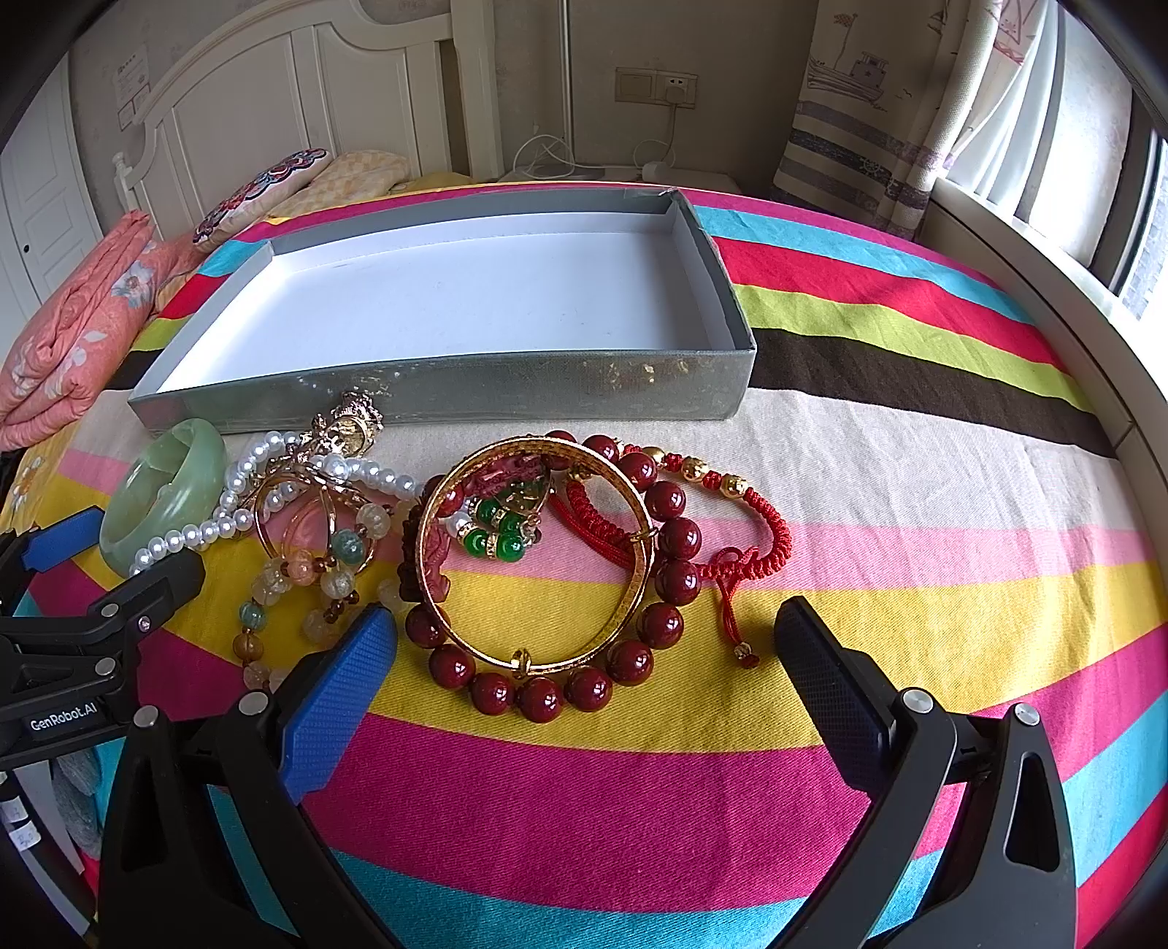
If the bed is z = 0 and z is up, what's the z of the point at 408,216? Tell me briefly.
Its height is 20 millimetres.

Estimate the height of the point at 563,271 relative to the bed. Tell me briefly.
It's 0 millimetres up.

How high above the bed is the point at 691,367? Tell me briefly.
It's 24 millimetres up.

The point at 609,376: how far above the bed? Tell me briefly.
It's 19 millimetres up.

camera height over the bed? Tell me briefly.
The camera is at 114 millimetres.

